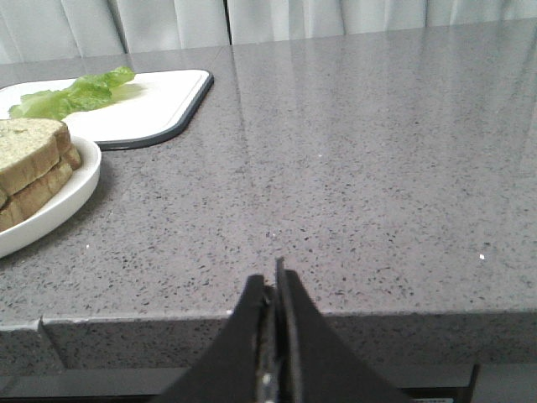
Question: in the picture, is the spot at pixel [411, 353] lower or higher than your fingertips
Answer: lower

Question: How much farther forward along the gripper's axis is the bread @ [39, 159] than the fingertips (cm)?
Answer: 18.3 centimeters

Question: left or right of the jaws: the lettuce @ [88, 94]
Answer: left

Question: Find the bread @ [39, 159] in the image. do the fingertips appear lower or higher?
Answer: lower

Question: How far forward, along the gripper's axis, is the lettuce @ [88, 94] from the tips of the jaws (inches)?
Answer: 15.4 inches

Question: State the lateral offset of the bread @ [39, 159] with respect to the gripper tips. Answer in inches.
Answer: left 6.4 inches

